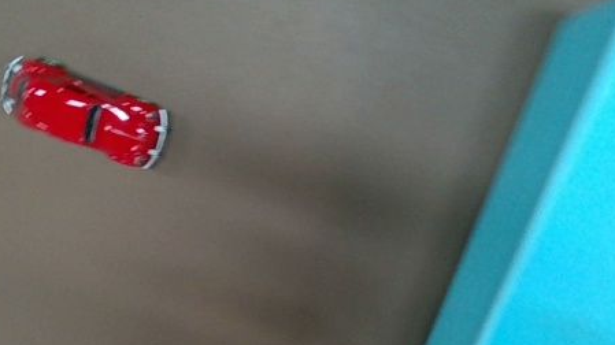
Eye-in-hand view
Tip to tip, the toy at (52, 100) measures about 12.1 cm.
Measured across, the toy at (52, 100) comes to 4.7 cm.
